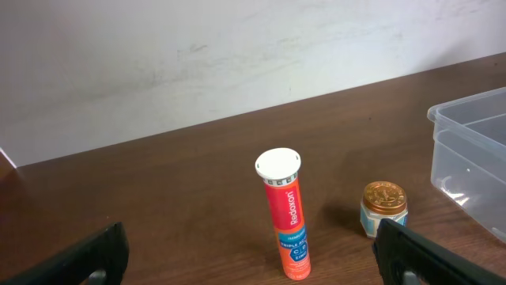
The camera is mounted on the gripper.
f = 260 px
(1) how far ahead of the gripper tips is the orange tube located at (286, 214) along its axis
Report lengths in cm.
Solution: Approximately 8.0 cm.
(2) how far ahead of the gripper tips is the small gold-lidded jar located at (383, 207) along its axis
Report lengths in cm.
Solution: Approximately 11.6 cm.
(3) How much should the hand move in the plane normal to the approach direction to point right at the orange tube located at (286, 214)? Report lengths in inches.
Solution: To center the orange tube located at (286, 214) on the tool axis, the gripper moves 1.0 in to the right and 2.4 in down.
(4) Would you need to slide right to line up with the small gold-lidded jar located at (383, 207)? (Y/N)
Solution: Y.
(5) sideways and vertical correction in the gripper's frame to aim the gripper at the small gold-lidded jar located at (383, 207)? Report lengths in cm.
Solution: Shift 12.0 cm to the right and 8.6 cm down.
